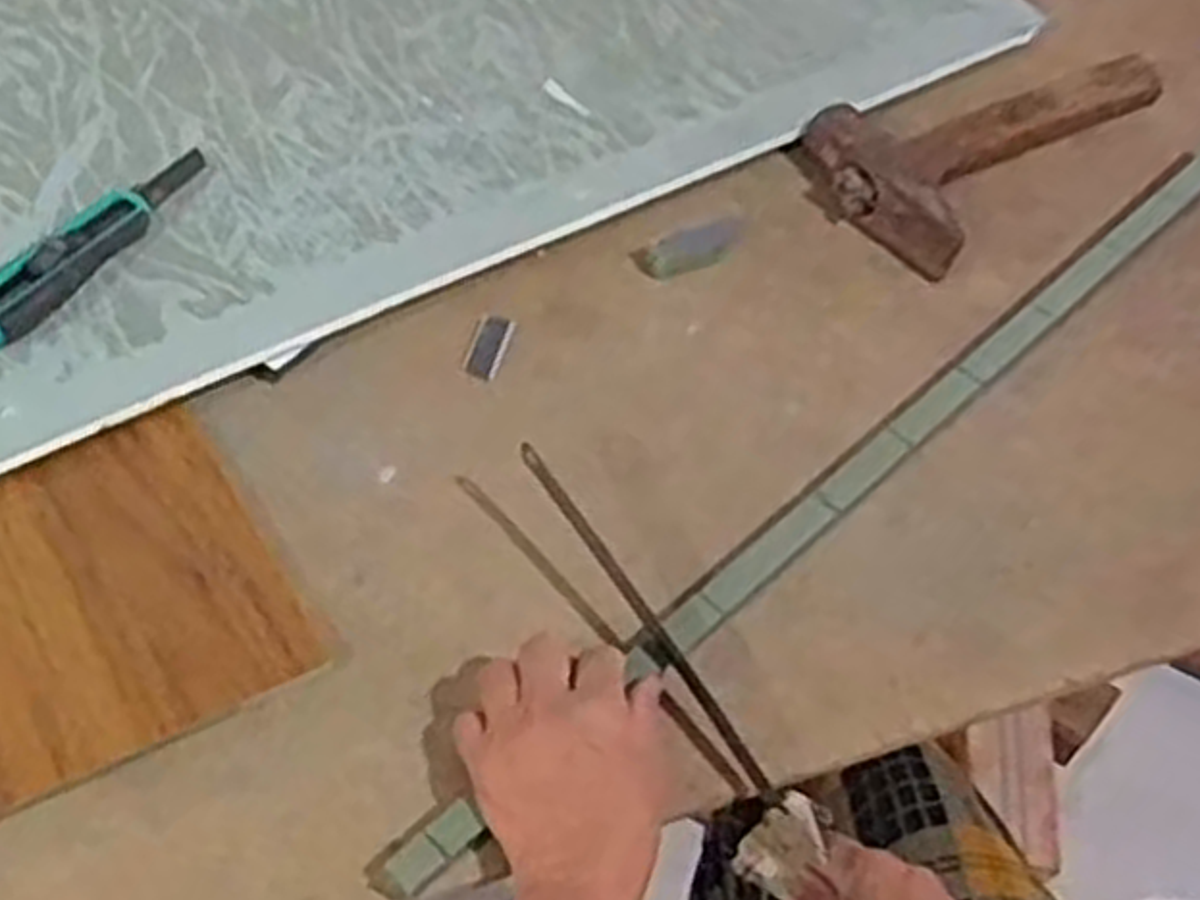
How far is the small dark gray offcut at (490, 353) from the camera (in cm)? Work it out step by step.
Endpoints: (503, 316), (475, 379)
Real size ≈ 3.9 cm
Size in pixels = sqrt((503 - 475)^2 + (379 - 316)^2) = 69 px
Focal length ≈ 1380 px
Distance = focal length * real size / size in pixels = 1380 * 3.9 / 69 = 78.0 cm
